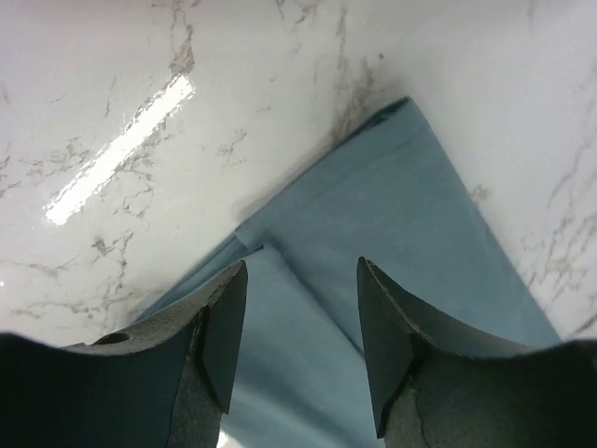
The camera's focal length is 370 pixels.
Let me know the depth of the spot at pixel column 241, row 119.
8 inches.
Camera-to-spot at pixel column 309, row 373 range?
11 inches.
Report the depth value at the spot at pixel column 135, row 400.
2 inches.
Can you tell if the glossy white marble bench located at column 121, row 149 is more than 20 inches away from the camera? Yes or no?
No.
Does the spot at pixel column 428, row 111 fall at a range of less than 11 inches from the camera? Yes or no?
Yes.
